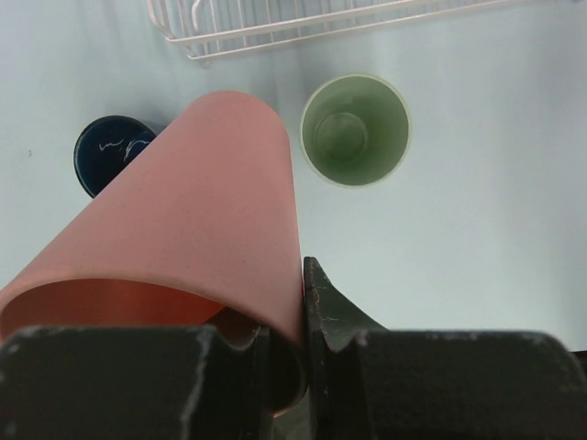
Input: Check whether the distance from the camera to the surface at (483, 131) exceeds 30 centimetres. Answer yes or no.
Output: yes
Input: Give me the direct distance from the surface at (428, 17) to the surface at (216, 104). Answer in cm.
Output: 31.9 centimetres
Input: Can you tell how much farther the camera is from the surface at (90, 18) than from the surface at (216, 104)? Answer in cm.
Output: 22.7 centimetres
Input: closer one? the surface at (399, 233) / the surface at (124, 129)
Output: the surface at (124, 129)
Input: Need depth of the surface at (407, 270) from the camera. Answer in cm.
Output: 42.5 centimetres
